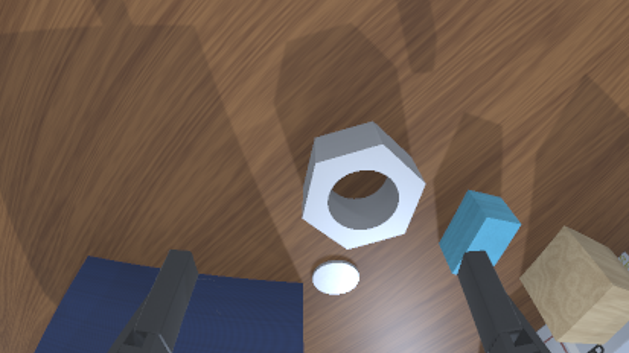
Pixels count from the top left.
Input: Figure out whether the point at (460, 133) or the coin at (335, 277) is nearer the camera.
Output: The point at (460, 133).
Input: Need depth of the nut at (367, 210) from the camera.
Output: 5.4 inches.
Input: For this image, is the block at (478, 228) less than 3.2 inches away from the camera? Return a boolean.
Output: False
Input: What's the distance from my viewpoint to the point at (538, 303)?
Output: 6.1 inches.
